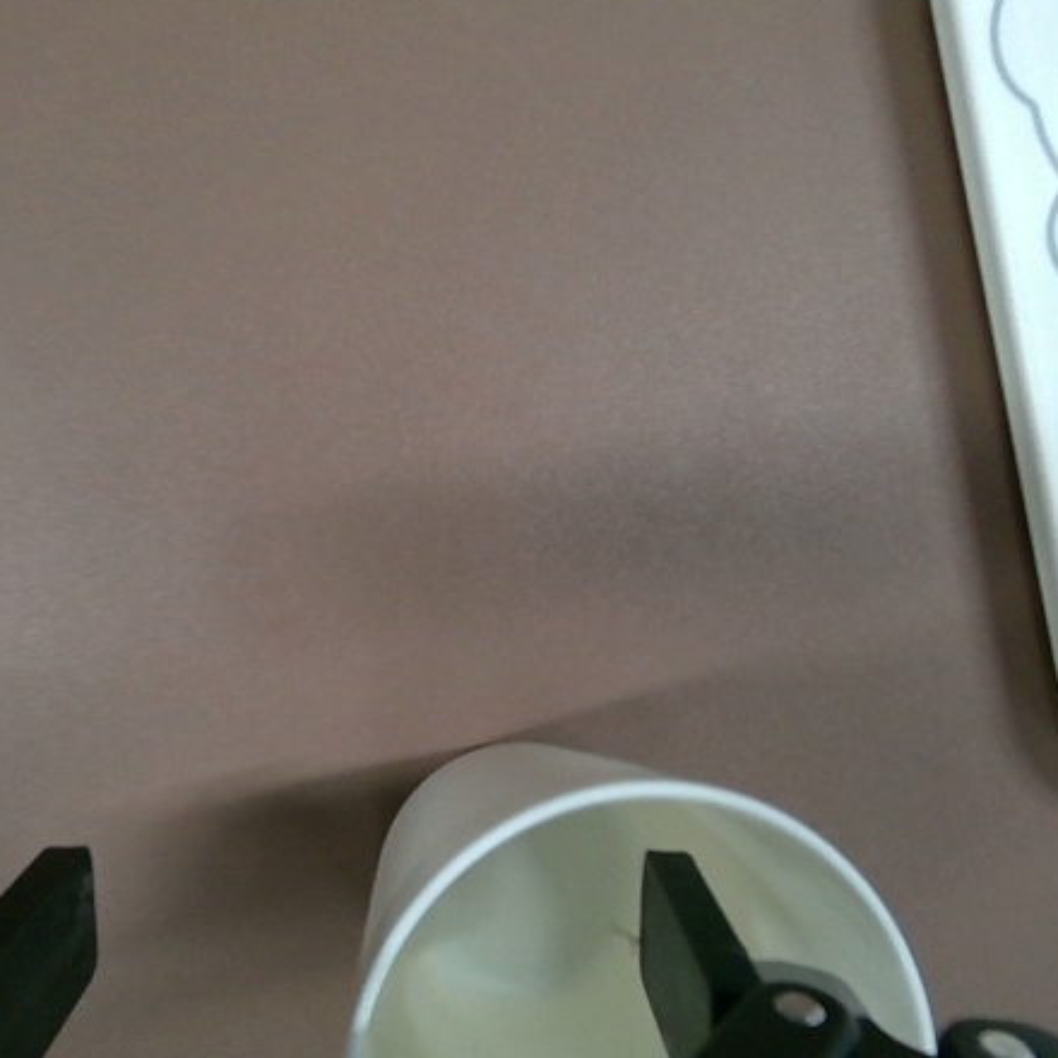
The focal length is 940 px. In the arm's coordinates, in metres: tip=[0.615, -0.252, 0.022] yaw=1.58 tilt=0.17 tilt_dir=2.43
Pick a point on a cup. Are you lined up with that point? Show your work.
Cup: at (501, 1008)
Going straight down, the gripper lands at: (367, 904)
Error right in the picture ≈ 0.029 m
Error up in the picture ≈ -0.032 m
Picture right, in the arm's axes = (cos(yaw), sin(yaw)) = (cos(1.58), sin(1.58)) = (-0.009, 1.000)
Picture up, in the arm's axes = (-sin(yaw), cos(yaw)) = (-1.000, -0.009)
Move = error right × picture right + error up × picture up = 0.029 × (-0.009, 1.000) + (-0.032) × (-1.000, -0.009) = (0.032, 0.029) m
Goal = tip + move = (0.615, -0.252) + (0.032, 0.029) = (0.647, -0.223) m
Distance to move = √(0.032² + 0.029²) = 0.043 m
Lined up (within 0.02 m)? 0.043 ≥ 0.02, so no
